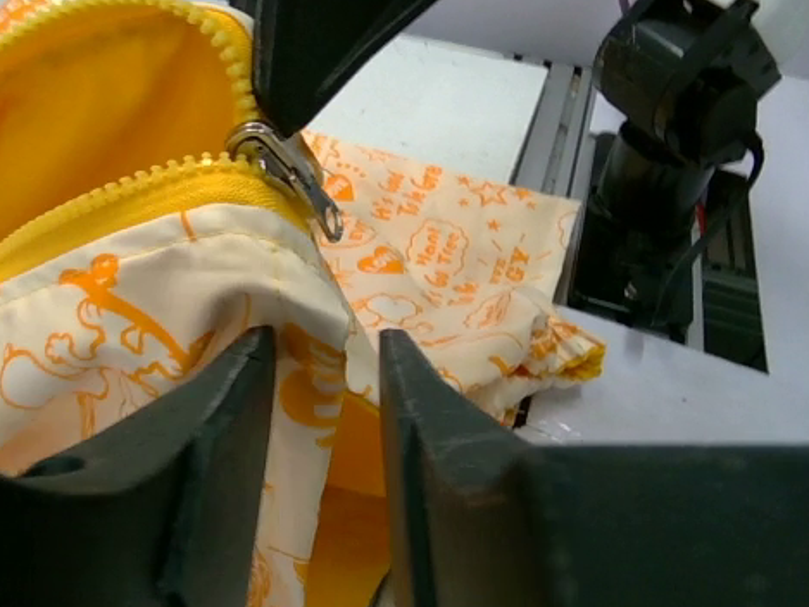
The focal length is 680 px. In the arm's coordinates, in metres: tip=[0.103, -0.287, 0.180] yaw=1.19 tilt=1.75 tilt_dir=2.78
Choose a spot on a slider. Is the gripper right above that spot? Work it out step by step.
Slider: pixel (278, 162)
Spot straight below the gripper: (325, 342)
Error right in the picture ≈ -0.012 m
Error up in the picture ≈ 0.023 m
Picture right, in the arm's axes = (cos(yaw), sin(yaw)) = (cos(1.19), sin(1.19)) = (0.372, 0.928)
Picture up, in the arm's axes = (-sin(yaw), cos(yaw)) = (-0.928, 0.372)
Move = error right * picture right + error up * picture up = -0.012 * (0.372, 0.928) + 0.023 * (-0.928, 0.372) = (-0.026, -0.003) m
Target = tip + move = (0.103, -0.287) + (-0.026, -0.003) = (0.077, -0.290) m
Length of the move = sqrt((-0.026)^2 + (-0.003)^2) = 0.026 m
Lined up (within 0.02 m)? 0.026 >= 0.02, so no
